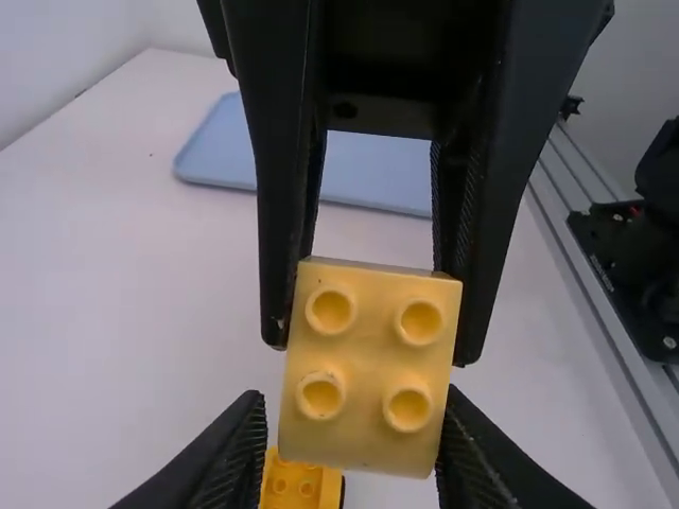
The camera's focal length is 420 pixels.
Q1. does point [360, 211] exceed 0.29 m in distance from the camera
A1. Yes.

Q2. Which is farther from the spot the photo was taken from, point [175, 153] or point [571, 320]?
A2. point [175, 153]

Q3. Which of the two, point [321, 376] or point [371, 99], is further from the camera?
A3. point [371, 99]

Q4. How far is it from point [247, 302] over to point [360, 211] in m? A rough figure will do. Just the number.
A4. 0.19

